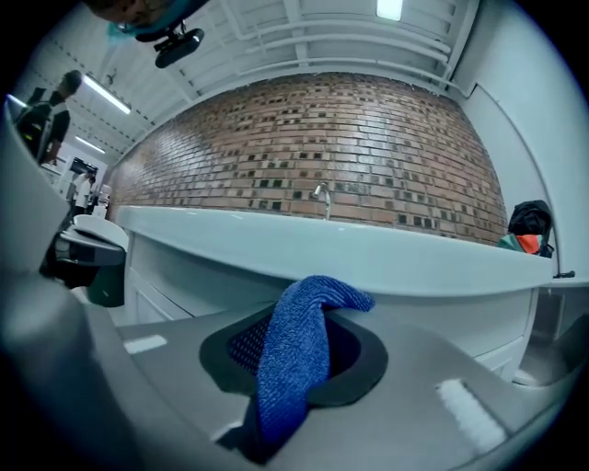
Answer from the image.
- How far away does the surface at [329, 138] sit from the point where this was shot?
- Approx. 27.2 in.
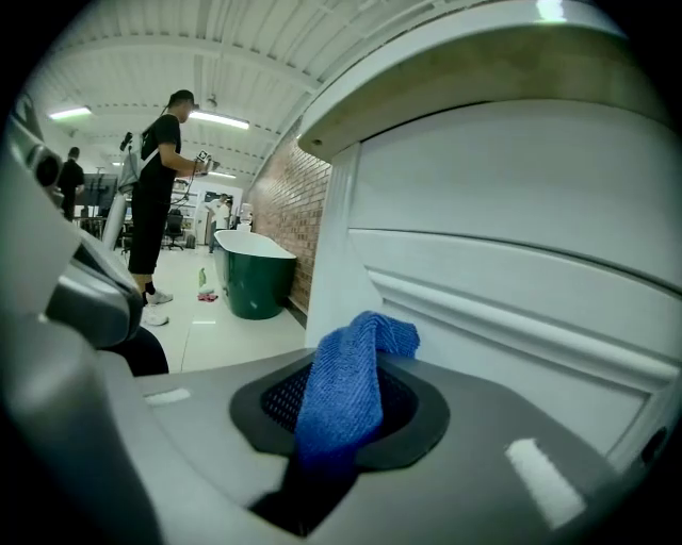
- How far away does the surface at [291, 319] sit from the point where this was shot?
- Approx. 50.6 in.
